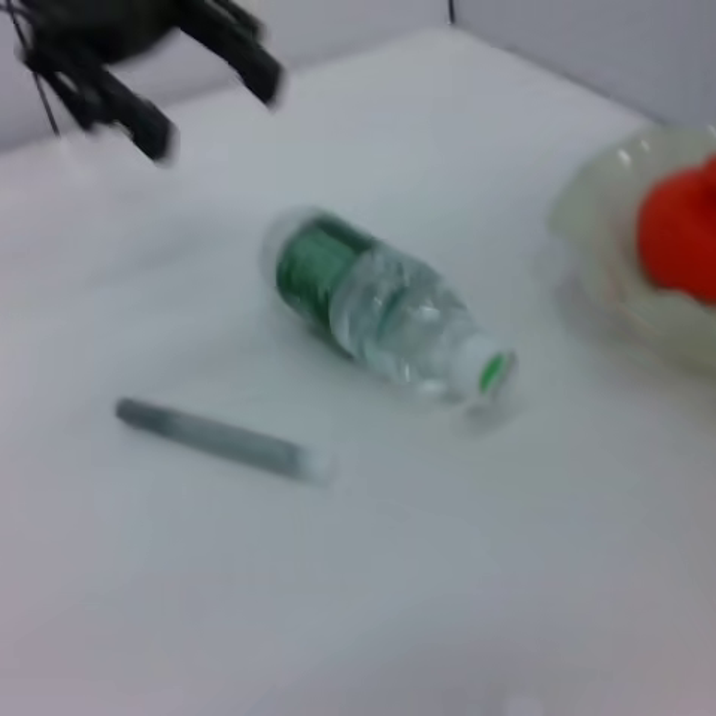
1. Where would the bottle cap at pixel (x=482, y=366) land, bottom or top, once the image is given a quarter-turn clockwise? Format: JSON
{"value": "bottom"}
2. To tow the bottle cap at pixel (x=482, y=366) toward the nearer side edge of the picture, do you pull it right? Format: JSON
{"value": "yes"}
